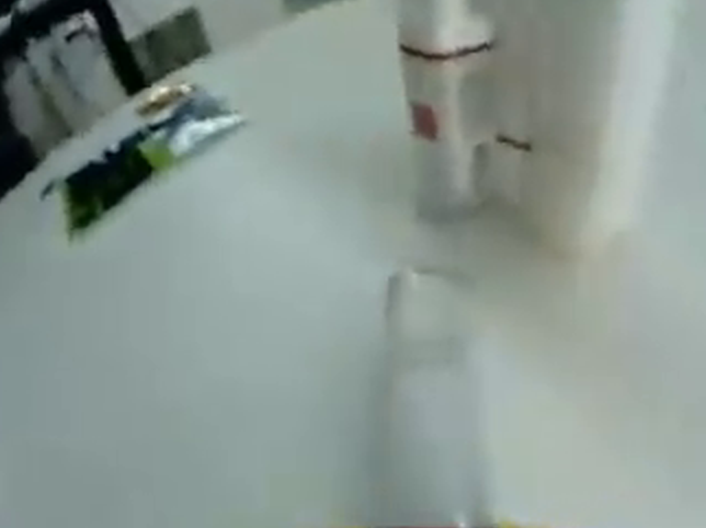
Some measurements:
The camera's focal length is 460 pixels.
Prompt: Using depth, how far is the point at x=498, y=185 from the red-collared bottle seen at x=588, y=71? Reply in plain English.
Response: Going straight from the point at x=498, y=185 to the red-collared bottle seen at x=588, y=71 covers 9.1 centimetres.

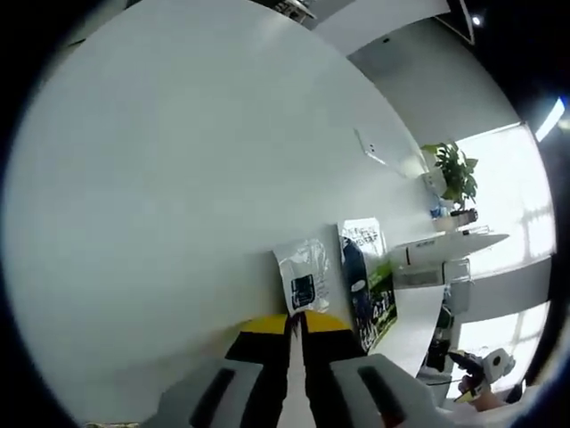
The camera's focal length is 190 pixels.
Prompt: Using depth, how far is the table seen at x=160, y=223 from the flat packet seen at x=305, y=275? Reply in plain English.
Response: Going straight from the table seen at x=160, y=223 to the flat packet seen at x=305, y=275 covers 10.3 centimetres.

